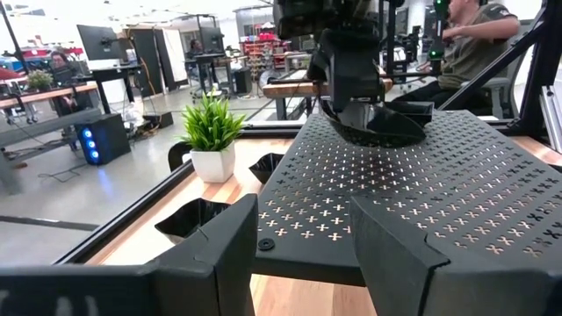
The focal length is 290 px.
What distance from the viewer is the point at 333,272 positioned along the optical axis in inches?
6.28

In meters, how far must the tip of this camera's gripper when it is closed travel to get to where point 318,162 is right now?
0.18

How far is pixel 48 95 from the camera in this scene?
296.4 cm

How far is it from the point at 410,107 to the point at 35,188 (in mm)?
3852

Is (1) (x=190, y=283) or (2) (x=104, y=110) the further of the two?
(2) (x=104, y=110)

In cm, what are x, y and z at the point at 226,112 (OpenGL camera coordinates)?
(-11.5, 9.6, -57.6)

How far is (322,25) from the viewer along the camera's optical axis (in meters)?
0.32

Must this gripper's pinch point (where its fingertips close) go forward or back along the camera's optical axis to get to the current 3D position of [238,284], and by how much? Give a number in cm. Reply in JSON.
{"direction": "back", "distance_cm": 3.3}

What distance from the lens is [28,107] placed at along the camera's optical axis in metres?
3.04

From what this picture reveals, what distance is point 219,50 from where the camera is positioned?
15.459ft

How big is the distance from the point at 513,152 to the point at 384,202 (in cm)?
16.2

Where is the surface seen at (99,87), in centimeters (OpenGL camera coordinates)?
(-229.0, 91.1, -351.6)

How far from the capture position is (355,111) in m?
0.32

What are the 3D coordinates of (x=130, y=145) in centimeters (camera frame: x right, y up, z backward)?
(-219.1, 21.5, -405.8)

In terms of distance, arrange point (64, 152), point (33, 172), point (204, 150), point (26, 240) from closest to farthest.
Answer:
point (204, 150), point (26, 240), point (33, 172), point (64, 152)

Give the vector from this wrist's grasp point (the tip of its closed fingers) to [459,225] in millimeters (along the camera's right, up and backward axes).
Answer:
(102, -22, -70)

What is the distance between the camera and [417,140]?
0.31 metres

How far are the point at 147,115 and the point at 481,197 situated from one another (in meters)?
4.91

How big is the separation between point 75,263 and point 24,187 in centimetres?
365.7

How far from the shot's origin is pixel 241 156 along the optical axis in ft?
2.37

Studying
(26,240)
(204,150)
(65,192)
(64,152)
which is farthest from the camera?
(64,152)

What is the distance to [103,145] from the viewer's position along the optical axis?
344.6 centimetres

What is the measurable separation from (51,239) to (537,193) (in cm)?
275.7

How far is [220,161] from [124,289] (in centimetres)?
53.7

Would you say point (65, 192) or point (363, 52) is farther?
point (65, 192)

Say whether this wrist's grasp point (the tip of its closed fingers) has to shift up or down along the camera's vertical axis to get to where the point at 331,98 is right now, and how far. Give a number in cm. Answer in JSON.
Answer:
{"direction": "up", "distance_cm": 8.8}

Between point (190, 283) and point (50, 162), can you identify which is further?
point (50, 162)
